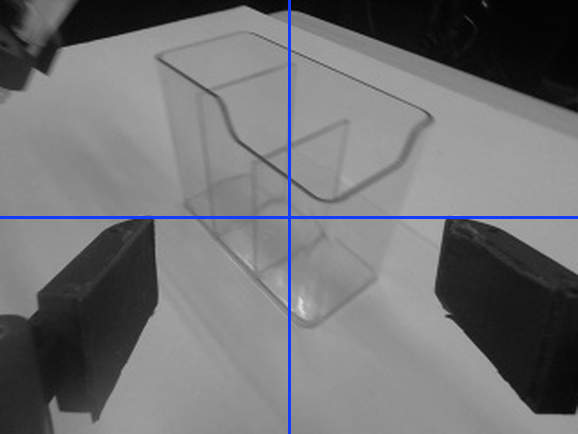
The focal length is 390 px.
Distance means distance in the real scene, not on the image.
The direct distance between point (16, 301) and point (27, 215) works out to 75 mm.
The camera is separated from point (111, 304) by 69 mm.
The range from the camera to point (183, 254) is 238 mm.
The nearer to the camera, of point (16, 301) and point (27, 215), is point (16, 301).
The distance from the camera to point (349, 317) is 211 mm.
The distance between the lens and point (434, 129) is 358 mm.
